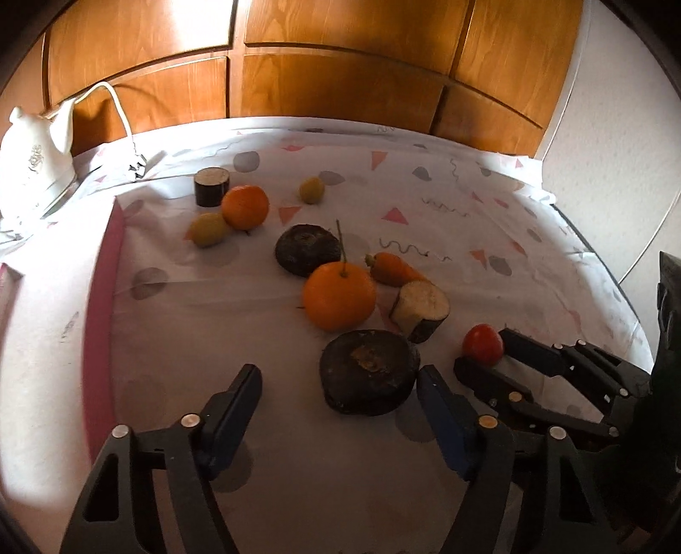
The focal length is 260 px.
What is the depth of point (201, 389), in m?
0.113
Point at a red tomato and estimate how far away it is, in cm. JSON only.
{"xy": [483, 345], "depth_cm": 14.0}
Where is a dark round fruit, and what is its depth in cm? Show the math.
Pixel: (367, 370)
Endpoints: (319, 370), (415, 375)
Apparent size = √((415 - 319)² + (375 - 370)²) = 96 px
Actual size ≈ 4.5 cm
Distance = focal length × actual size / apparent size = 260 × 4.5 / 96 = 12.2 cm
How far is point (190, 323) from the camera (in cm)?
13.5
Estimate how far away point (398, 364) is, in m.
0.115
